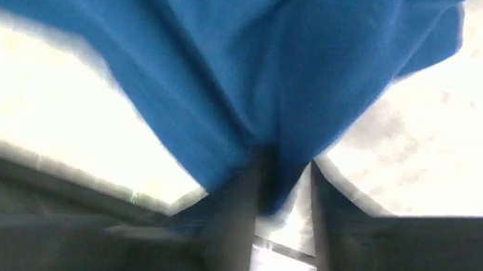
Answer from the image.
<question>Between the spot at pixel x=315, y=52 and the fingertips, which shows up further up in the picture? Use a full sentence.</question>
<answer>The spot at pixel x=315, y=52 is further up in the picture.</answer>
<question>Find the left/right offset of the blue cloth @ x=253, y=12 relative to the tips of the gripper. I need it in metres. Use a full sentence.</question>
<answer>The lateral offset of the blue cloth @ x=253, y=12 from the gripper fingertips is 0.015 m to the left.</answer>
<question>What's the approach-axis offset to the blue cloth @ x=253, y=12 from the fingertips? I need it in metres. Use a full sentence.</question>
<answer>Counting only the direction the gripper points, the blue cloth @ x=253, y=12 is ahead of the jaw tips by 0.059 m.</answer>
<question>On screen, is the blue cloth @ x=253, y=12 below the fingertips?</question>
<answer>No.</answer>
